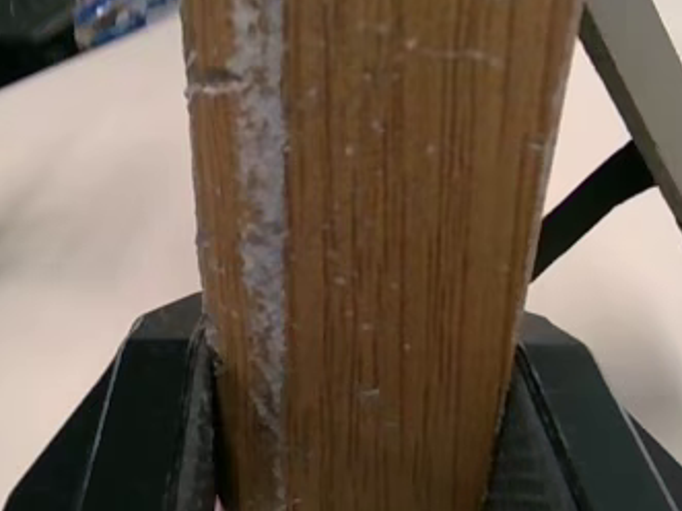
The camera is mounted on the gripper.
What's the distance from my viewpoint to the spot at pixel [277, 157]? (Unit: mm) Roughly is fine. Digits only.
65
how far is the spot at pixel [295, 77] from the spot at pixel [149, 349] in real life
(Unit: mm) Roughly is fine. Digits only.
28
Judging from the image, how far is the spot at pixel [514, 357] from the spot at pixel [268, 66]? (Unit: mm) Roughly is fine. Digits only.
35
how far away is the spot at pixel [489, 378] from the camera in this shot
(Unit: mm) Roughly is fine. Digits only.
72
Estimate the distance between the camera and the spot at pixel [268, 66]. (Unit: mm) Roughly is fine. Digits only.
63
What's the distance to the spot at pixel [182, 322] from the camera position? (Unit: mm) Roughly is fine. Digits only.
78
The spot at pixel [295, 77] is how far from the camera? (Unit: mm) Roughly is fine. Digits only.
64
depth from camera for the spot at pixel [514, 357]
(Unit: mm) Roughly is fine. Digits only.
77
